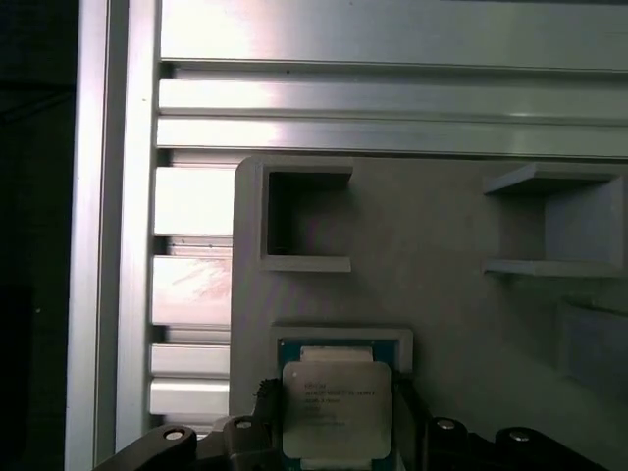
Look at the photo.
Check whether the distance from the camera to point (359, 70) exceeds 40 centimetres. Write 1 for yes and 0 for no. 0
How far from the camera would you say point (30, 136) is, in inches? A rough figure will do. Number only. 40
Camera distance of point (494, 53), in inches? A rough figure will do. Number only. 7
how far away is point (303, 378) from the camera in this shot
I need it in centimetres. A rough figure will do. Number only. 15
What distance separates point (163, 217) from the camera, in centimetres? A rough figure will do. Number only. 18
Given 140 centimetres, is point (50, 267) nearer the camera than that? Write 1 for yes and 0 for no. 1
